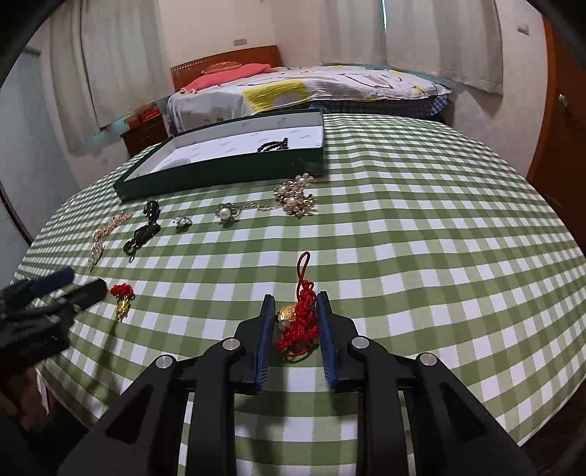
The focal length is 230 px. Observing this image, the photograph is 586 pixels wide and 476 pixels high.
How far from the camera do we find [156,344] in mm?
122

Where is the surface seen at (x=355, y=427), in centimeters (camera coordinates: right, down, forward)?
(2.9, 9.0, 8.1)

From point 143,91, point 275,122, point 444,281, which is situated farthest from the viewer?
point 143,91

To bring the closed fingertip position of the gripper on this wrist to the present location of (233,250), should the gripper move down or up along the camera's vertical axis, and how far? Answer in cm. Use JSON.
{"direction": "up", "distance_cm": 3.3}

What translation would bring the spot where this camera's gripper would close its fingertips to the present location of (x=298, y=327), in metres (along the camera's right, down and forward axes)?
(0.000, 0.007, -0.014)

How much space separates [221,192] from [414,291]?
220mm

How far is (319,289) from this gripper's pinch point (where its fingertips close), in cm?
2.1

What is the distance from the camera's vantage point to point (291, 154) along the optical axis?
221 millimetres

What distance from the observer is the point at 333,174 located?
0.803ft

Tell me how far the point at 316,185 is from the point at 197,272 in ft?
0.478

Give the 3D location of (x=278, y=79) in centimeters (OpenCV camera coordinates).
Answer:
(-6.4, -62.4, 67.7)

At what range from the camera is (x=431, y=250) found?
5.96 inches

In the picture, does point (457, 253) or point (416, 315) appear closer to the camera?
point (416, 315)

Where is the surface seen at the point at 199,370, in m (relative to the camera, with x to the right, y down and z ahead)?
(-0.032, 0.042, 0.062)

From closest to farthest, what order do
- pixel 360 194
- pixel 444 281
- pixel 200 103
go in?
pixel 444 281 → pixel 360 194 → pixel 200 103

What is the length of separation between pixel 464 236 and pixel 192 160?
15.73 inches

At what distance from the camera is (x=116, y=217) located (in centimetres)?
25.1

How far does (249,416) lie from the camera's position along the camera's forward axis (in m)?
0.090

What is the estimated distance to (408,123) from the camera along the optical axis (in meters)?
0.405

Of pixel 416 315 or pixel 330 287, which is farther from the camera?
pixel 330 287

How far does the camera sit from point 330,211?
19.7cm

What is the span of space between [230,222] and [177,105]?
1895mm

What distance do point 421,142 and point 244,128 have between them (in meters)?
0.327

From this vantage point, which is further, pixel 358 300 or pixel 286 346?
pixel 358 300

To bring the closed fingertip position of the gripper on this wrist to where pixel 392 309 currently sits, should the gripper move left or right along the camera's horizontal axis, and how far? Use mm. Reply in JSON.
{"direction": "right", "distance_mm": 58}

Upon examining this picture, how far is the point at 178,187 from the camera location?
263 millimetres

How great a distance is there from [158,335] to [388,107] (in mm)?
1113
